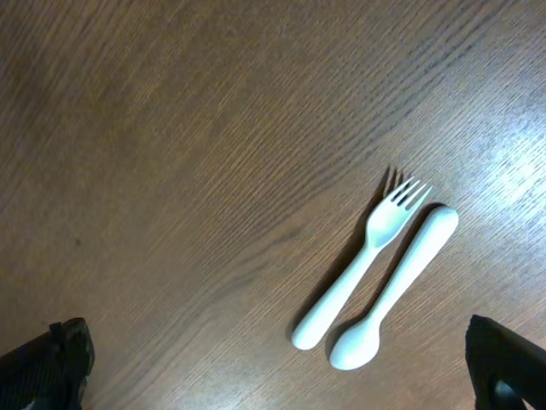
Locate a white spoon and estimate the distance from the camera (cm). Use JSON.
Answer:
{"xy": [391, 289], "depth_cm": 27.8}

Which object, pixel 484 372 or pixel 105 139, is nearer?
pixel 484 372

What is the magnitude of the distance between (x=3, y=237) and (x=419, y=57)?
1.017ft

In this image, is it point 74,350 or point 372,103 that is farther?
point 372,103

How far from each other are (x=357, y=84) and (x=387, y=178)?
0.065m

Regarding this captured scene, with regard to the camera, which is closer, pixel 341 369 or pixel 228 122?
pixel 228 122

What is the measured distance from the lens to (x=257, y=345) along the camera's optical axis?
0.301 meters

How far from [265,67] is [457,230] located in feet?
0.577

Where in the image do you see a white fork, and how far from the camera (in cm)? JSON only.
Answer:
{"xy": [358, 268], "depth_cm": 26.6}

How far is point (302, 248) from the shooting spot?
27.0 centimetres

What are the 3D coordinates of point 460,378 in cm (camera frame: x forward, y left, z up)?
(31.6, -16.0, -14.9)

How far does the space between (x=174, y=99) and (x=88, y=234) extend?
0.118m

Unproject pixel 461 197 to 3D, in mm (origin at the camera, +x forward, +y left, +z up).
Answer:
(257, -131, 5)

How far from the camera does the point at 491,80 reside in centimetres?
22.9

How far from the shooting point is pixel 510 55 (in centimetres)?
22.4

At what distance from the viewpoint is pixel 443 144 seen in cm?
24.3

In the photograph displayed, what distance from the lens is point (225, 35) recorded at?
21.9 centimetres

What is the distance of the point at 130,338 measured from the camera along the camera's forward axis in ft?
0.979

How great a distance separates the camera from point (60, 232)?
0.868ft
